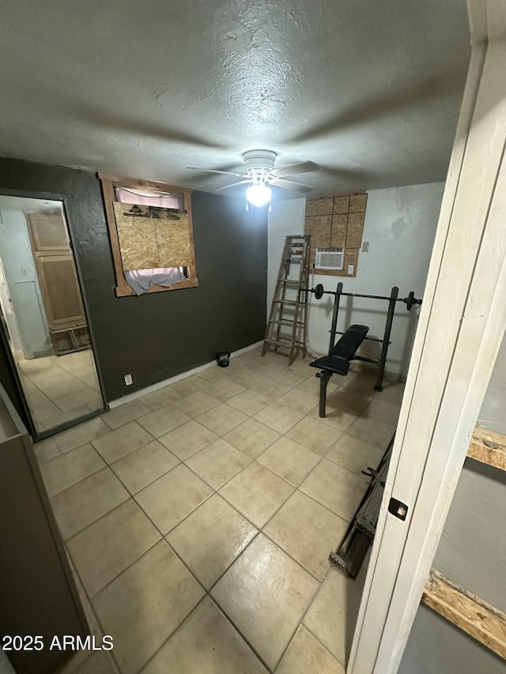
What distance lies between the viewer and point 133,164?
2145 mm

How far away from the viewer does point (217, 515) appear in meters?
1.74

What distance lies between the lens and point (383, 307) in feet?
11.4

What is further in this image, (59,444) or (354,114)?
(59,444)

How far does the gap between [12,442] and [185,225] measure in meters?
2.77

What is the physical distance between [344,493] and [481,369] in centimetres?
170

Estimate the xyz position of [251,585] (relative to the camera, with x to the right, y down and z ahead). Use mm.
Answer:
(-6, 1291, 1391)

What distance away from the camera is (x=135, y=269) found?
2803mm

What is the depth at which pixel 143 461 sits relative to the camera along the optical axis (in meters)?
2.19

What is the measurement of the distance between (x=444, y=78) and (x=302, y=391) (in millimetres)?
2739

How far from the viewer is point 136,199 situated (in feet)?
8.83

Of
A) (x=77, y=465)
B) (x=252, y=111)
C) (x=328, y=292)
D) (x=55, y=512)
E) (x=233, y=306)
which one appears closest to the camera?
(x=252, y=111)

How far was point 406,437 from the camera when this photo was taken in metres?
0.67

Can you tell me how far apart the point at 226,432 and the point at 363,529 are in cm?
132

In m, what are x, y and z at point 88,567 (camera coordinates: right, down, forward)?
(-0.90, 1.26, 1.46)

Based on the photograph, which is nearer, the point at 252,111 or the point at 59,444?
the point at 252,111

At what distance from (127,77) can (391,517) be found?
179 centimetres

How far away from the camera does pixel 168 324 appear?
323cm

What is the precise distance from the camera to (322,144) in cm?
175

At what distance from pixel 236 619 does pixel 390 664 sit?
703 mm

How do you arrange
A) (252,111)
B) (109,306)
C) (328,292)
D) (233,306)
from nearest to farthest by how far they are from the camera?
(252,111) < (109,306) < (328,292) < (233,306)

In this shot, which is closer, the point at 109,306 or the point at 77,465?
the point at 77,465

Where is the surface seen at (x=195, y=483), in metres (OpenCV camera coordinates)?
(-0.42, 1.08, 1.98)
